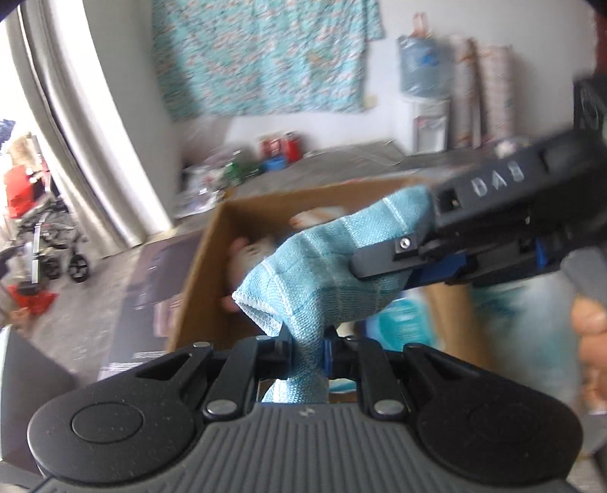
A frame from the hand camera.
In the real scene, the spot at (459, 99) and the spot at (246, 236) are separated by one hundred fifty-nine centimetres, point to point.
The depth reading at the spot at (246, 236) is forty-two centimetres.
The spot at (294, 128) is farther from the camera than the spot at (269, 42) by forty centimetres.
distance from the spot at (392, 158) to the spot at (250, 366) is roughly one hundred sixty-one centimetres
